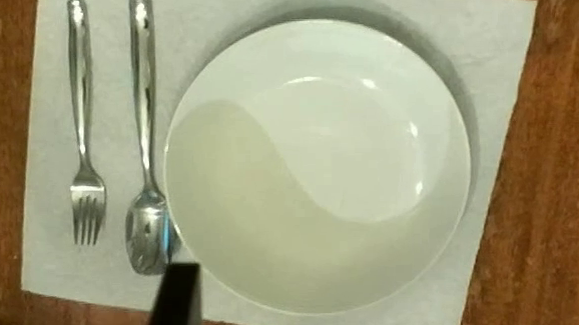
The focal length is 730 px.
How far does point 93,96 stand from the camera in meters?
0.54

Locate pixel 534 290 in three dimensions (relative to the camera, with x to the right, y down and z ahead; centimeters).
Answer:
(18.9, 10.0, 57.3)

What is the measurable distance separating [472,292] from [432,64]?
0.592 ft

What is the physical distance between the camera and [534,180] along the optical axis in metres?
0.56

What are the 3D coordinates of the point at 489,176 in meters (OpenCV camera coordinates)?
(0.147, 0.011, 0.552)

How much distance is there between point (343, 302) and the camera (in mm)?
546

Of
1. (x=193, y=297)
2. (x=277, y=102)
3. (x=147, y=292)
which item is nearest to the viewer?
(x=193, y=297)

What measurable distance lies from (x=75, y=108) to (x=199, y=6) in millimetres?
118

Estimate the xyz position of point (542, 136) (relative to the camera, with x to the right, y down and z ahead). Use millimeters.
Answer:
(184, -18, 548)

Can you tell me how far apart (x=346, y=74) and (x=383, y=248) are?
0.433 ft

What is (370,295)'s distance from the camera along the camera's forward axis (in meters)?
0.54

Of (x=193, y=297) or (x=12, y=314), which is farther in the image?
(x=12, y=314)

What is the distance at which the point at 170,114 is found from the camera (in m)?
0.54

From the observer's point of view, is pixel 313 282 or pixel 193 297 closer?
pixel 193 297

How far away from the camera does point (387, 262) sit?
0.55m

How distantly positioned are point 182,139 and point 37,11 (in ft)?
0.46

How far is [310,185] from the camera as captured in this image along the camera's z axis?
1.802 feet

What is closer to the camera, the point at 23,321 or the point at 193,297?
the point at 193,297

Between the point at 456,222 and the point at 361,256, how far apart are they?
2.92 inches

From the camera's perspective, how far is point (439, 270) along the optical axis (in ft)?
1.86

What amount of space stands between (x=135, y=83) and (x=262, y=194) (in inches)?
4.87

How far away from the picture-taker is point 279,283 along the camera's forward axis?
21.68 inches

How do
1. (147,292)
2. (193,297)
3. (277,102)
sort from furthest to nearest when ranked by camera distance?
(147,292)
(277,102)
(193,297)
